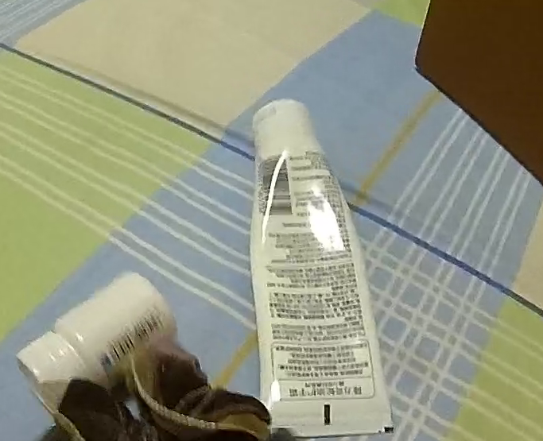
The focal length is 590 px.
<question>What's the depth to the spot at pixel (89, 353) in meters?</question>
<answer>About 0.161 meters.</answer>
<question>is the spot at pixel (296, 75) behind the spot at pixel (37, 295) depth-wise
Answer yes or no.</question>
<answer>Yes.</answer>
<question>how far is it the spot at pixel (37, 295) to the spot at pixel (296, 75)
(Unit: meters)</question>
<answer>About 0.180 meters.</answer>
